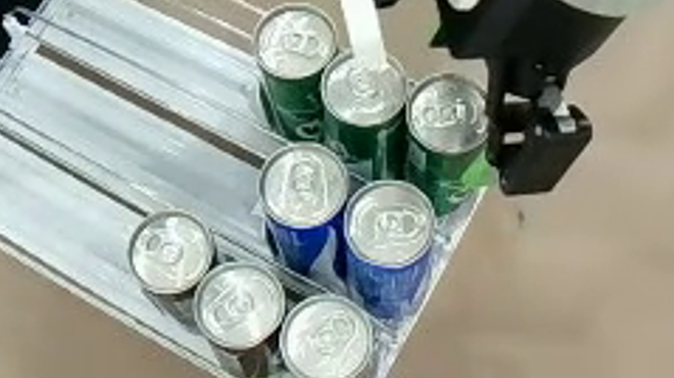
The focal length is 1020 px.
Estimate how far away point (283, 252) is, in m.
0.65
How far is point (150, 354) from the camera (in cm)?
69.0
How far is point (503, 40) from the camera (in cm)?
45.2
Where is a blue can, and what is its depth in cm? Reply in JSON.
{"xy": [393, 218], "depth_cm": 56.0}
